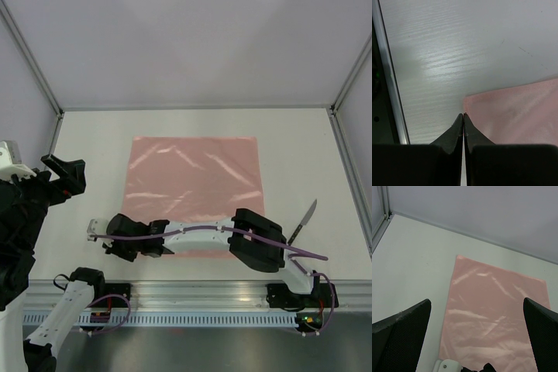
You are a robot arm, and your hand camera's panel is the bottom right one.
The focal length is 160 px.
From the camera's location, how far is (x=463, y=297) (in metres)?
0.620

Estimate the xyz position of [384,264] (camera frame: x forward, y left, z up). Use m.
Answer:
(0.605, 0.298, 0.055)

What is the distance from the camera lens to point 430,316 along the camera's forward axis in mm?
549

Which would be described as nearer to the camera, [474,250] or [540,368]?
[540,368]

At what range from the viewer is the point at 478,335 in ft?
1.829

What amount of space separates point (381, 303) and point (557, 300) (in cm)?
77.8

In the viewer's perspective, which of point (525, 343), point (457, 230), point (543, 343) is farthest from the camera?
point (457, 230)

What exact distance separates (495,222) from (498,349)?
0.567 metres

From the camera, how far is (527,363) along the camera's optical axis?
0.554m

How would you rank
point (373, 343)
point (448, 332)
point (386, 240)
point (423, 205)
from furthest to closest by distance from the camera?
point (423, 205), point (386, 240), point (448, 332), point (373, 343)

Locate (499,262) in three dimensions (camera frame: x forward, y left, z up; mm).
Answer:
(777, -173, 84)

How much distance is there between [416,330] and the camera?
0.117 meters

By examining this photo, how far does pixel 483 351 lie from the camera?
53.3cm

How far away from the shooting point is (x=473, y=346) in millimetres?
534

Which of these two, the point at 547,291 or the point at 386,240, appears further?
the point at 547,291

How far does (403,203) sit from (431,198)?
13.5 cm

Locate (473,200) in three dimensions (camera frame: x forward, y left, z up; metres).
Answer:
(0.678, -0.039, 0.339)

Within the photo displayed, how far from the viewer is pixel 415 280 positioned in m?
0.605

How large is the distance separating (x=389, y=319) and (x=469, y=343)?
0.487 m

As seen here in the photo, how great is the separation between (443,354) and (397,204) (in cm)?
67.2

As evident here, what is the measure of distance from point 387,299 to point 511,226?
24.72 inches

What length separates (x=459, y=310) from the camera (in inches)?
23.11

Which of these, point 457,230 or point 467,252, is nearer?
point 467,252
